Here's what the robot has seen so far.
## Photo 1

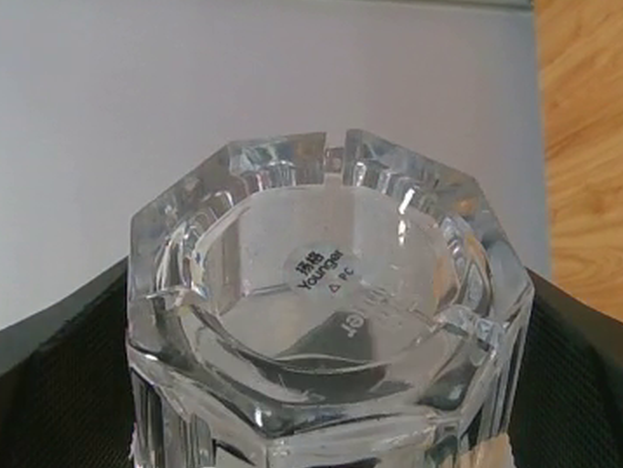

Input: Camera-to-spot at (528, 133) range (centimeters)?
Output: The camera sees the spot at (528, 133) at a depth of 84.1 centimeters.
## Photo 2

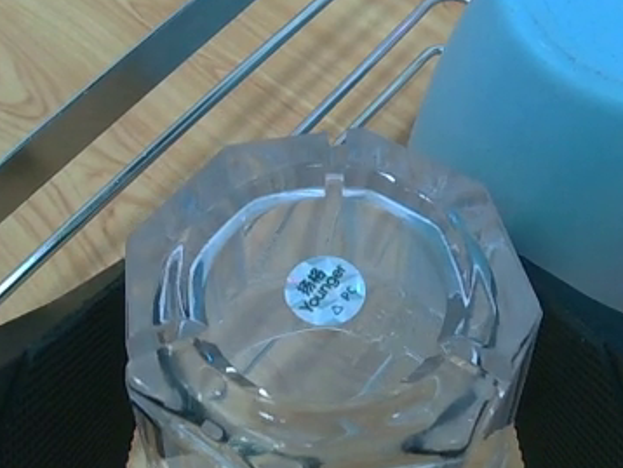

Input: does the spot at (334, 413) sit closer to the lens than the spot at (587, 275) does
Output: Yes
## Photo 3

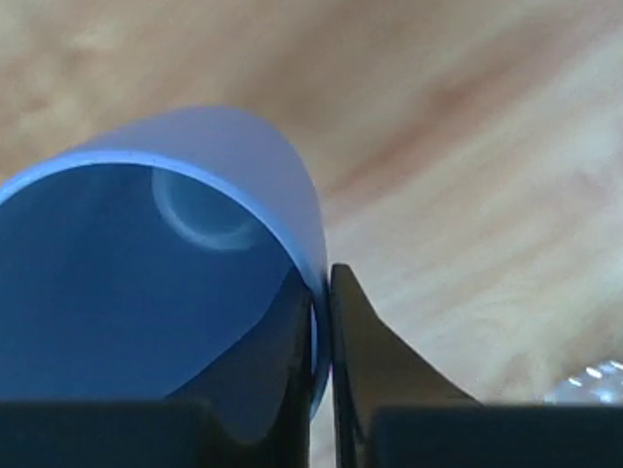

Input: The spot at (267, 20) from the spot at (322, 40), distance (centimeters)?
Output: In the real scene, the spot at (267, 20) and the spot at (322, 40) are separated by 2.4 centimeters, point to point.
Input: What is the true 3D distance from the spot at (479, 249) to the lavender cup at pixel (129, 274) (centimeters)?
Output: The segment joining the spot at (479, 249) and the lavender cup at pixel (129, 274) has a length of 13.8 centimeters.
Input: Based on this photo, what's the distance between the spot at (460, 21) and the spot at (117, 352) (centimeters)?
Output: Measured point to point, the spot at (460, 21) and the spot at (117, 352) are 16.6 centimeters apart.
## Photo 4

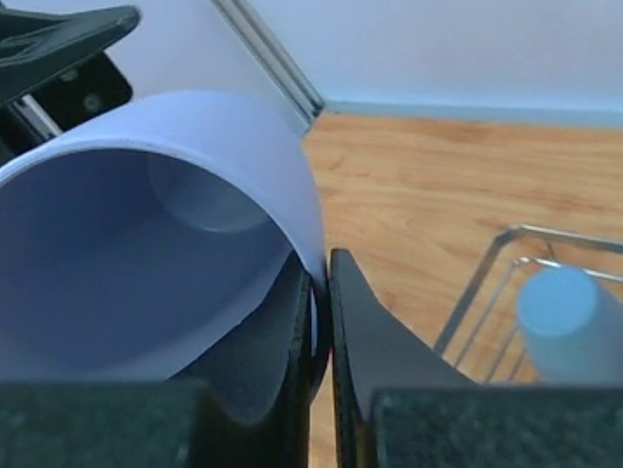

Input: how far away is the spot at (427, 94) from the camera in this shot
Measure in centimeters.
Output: From the lens, the spot at (427, 94) is about 82.7 centimeters away.
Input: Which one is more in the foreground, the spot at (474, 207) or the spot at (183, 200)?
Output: Comparing the spot at (474, 207) and the spot at (183, 200), the smaller distance from the camera belongs to the spot at (183, 200).
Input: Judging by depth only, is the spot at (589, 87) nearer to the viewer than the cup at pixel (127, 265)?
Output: No
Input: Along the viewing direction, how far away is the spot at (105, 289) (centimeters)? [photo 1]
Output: The range from the camera to the spot at (105, 289) is 12.5 centimeters.
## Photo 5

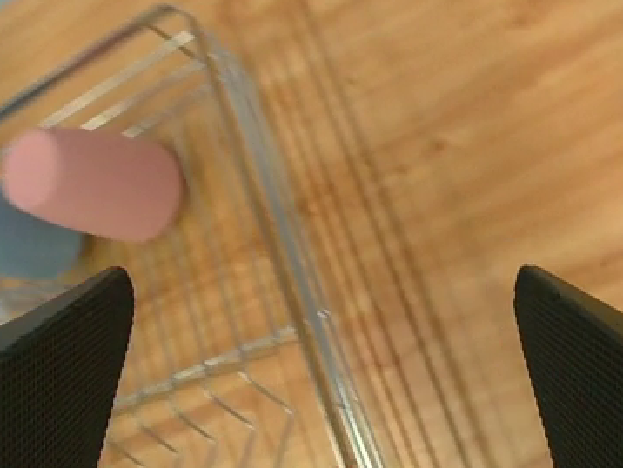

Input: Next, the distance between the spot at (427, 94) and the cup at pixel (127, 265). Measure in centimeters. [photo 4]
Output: In the real scene, the spot at (427, 94) and the cup at pixel (127, 265) are separated by 69.8 centimeters, point to point.
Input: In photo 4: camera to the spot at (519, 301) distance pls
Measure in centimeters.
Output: The z-distance from the camera to the spot at (519, 301) is 43.2 centimeters.
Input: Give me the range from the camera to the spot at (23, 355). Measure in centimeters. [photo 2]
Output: The spot at (23, 355) has a depth from the camera of 9.3 centimeters.
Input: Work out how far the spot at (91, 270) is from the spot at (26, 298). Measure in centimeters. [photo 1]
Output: distance from the spot at (91, 270) to the spot at (26, 298) is roughly 7.3 centimeters
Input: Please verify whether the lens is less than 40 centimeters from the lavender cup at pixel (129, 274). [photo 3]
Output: Yes
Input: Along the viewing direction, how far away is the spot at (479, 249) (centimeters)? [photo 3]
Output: Seen from the camera, the spot at (479, 249) lies at a depth of 26.2 centimeters.
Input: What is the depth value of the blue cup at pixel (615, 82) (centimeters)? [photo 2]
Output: The blue cup at pixel (615, 82) has a depth from the camera of 10.5 centimeters.
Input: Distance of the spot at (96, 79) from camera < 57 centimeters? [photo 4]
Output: Yes
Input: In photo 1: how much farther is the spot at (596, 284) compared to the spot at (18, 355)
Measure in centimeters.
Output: Compared with the spot at (18, 355), the spot at (596, 284) is farther from the lens by 57.5 centimeters.
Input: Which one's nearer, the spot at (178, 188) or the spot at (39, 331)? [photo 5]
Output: Between the spot at (39, 331) and the spot at (178, 188), the nearer to the camera turns out to be the spot at (39, 331).
